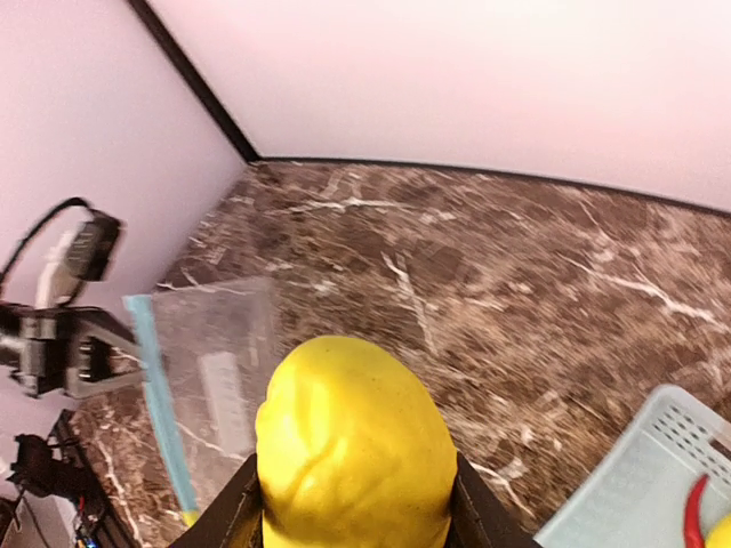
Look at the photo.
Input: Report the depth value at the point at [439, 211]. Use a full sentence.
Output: Relative to the camera, the point at [439, 211] sits at a depth of 52.9 cm.
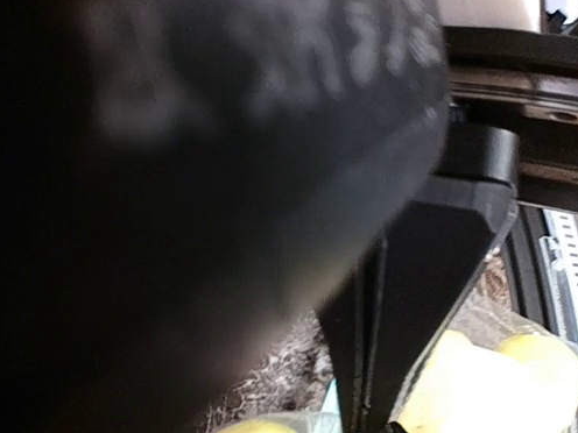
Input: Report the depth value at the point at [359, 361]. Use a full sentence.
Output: Relative to the camera, the point at [359, 361] sits at a depth of 8.6 cm.
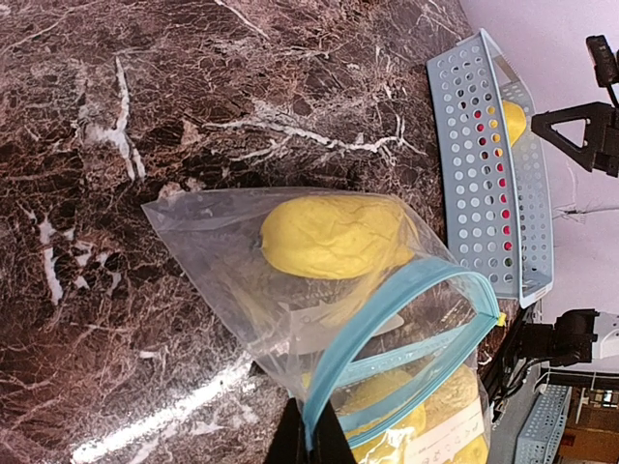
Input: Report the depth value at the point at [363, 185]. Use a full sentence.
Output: Relative to the camera, the point at [363, 185] sits at a depth of 25.1 cm.
